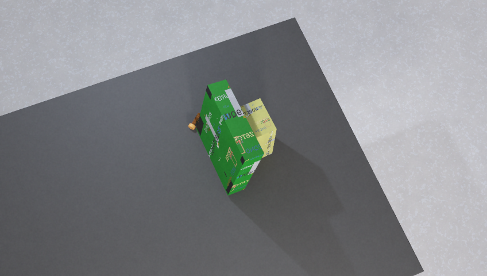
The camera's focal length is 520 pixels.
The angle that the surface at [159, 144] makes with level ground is 0°.
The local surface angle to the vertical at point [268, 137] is 0°.
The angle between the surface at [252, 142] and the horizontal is 12°.
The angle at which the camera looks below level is 69°.
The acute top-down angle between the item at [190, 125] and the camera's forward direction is 26°.
